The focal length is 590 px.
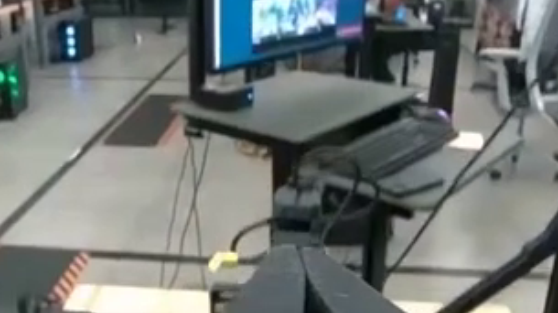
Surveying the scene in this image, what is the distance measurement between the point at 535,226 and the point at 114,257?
2.196m

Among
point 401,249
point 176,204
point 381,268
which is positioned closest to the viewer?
point 381,268

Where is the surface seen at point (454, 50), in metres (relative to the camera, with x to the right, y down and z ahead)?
(0.966, -0.585, 3.371)

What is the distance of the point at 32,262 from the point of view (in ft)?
8.770

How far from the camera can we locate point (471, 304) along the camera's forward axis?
32.18 inches

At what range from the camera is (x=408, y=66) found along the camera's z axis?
4.304 meters

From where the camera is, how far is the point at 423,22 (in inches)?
155.91

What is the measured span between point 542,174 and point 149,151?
2.620 meters

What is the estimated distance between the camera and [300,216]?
70.6 cm

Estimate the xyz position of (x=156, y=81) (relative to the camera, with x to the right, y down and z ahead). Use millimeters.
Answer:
(-1212, -734, 5796)

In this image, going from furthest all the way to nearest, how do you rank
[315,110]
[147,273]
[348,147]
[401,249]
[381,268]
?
[401,249] → [147,273] → [381,268] → [315,110] → [348,147]

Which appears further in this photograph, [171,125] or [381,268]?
[171,125]

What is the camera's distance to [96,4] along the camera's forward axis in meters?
6.146

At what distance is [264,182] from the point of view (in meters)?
3.641

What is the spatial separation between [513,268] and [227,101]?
0.942 m

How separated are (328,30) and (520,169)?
2.669 m

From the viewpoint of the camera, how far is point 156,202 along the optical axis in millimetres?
3345

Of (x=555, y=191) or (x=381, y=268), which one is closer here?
(x=381, y=268)

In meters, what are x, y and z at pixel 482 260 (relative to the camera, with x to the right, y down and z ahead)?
(0.965, 0.500, 2.874)

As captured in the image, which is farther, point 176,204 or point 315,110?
point 176,204

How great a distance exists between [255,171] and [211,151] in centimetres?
48.0

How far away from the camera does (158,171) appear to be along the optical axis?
12.304 ft

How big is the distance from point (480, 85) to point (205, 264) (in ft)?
7.960
